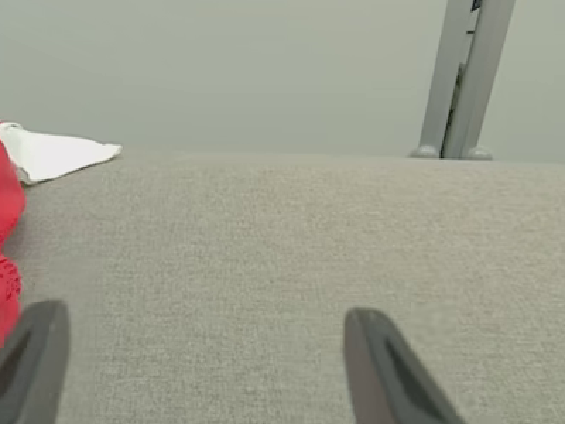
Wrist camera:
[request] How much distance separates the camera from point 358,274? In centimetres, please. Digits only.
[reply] 38.0
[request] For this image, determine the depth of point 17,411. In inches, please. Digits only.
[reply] 3.0
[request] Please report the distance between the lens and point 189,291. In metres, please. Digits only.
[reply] 0.351
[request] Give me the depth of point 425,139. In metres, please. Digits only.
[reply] 0.965
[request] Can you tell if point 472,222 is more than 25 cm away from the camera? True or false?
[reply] true
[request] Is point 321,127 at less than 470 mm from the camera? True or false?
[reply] false
